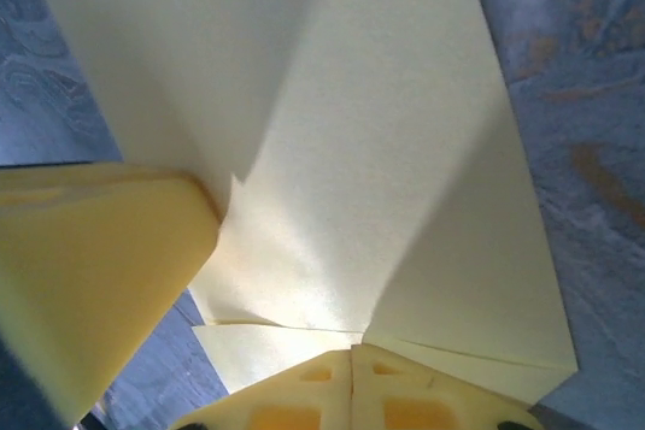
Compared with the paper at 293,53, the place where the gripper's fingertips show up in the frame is lower.
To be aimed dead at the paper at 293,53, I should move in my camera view up.
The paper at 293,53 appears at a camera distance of 7.0 cm.
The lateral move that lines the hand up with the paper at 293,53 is 0.9 cm left.
